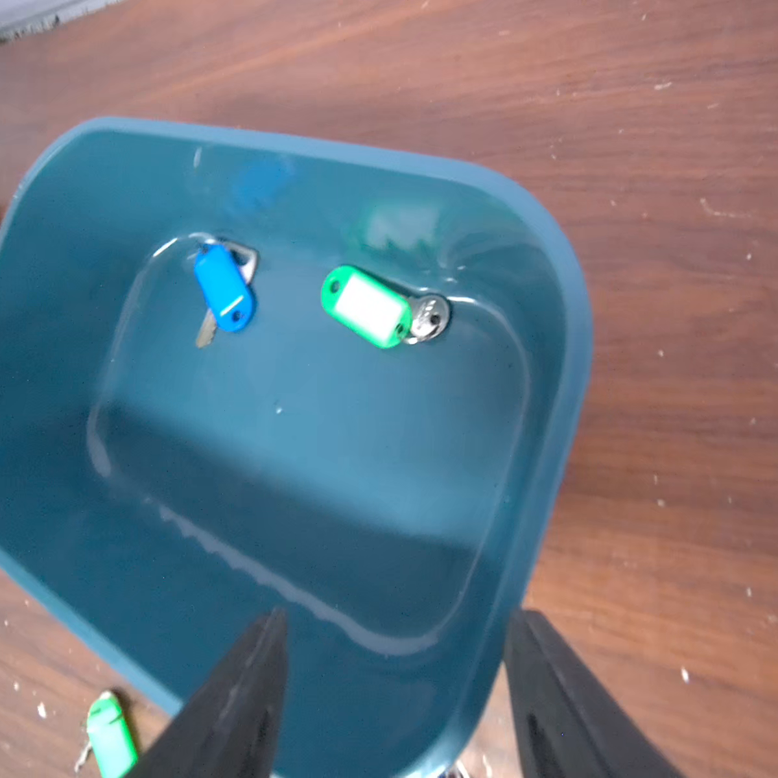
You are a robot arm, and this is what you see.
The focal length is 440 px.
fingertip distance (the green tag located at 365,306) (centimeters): 12.2
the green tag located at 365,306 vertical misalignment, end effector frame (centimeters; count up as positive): 3.4
